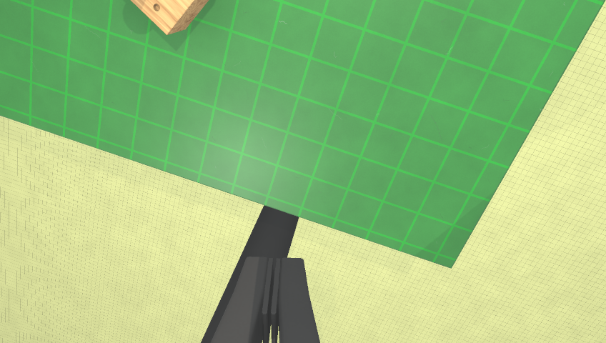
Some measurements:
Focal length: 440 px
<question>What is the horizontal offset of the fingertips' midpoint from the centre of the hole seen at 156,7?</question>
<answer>15 cm.</answer>
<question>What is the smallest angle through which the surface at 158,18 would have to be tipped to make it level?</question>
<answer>0 degrees.</answer>
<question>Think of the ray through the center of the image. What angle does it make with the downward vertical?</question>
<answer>26 degrees.</answer>
